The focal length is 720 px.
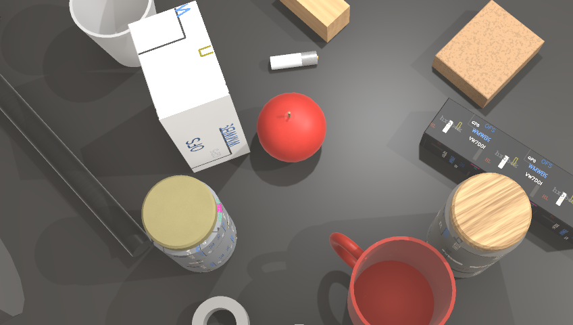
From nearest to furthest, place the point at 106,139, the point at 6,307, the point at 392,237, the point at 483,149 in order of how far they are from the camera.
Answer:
the point at 6,307 → the point at 392,237 → the point at 483,149 → the point at 106,139

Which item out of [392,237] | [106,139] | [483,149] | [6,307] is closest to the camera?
[6,307]

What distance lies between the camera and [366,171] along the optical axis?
2.425 feet

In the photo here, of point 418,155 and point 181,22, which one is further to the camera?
point 418,155

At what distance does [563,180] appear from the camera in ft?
2.243

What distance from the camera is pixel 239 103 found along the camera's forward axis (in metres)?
0.769

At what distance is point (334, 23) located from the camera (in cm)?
75.8

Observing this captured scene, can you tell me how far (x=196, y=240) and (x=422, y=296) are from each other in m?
0.237

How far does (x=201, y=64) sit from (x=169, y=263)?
0.222 m

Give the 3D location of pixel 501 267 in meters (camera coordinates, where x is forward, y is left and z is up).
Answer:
(0.703, -0.211, -0.102)

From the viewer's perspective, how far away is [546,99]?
0.750 meters

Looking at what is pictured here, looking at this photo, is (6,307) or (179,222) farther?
(179,222)

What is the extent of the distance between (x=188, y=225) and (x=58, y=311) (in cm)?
20.8

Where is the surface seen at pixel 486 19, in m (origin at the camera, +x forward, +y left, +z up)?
(0.750, -0.208, 0.148)

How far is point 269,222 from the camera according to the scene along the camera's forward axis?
0.730 m

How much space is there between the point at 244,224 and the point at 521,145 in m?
0.283

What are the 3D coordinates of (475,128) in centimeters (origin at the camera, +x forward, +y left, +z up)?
(70.4, -18.5, 3.3)

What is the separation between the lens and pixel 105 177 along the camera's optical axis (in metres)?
0.755

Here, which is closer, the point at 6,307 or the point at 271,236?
the point at 6,307

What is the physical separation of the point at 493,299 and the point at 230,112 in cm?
31.1

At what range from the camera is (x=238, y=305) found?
2.261 feet

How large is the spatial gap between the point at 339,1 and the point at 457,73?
14.5 centimetres

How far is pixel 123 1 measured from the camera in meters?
0.770
